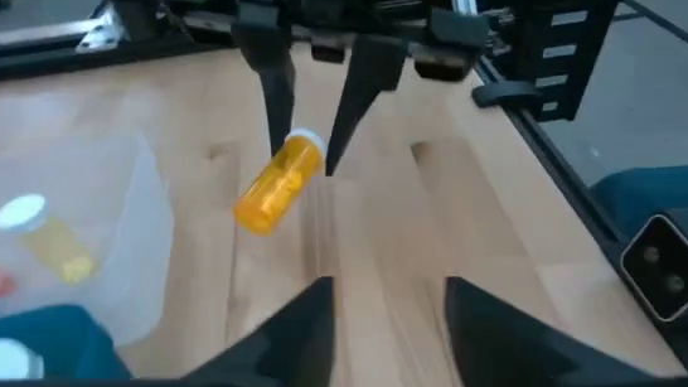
Input: Suppose two grippers wait at opposite side edges of the image. Which one, right or left, has the longer reach to the white cap at x=19, y=217?
Output: right
Input: Would a hand coming straight in from the left edge of the frame pass the white cap at x=19, y=217's horizontal position before reaching the amber medicine bottle at x=260, y=208's?
Output: yes
